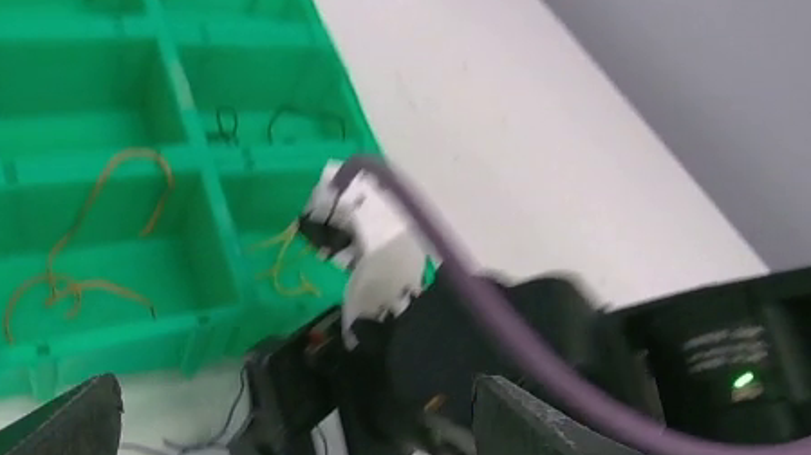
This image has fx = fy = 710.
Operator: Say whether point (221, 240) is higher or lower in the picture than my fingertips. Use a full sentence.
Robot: In the picture, point (221, 240) appears higher than the fingertips.
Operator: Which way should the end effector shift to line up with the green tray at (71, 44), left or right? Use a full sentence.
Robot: For alignment with the green tray at (71, 44), the direction of travel is left.
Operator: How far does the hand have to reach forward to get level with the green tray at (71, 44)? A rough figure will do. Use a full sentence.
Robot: Along the gripper's pointing direction, the green tray at (71, 44) lies ahead of the fingertips by 37 centimeters.
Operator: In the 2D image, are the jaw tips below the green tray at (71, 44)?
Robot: Yes.
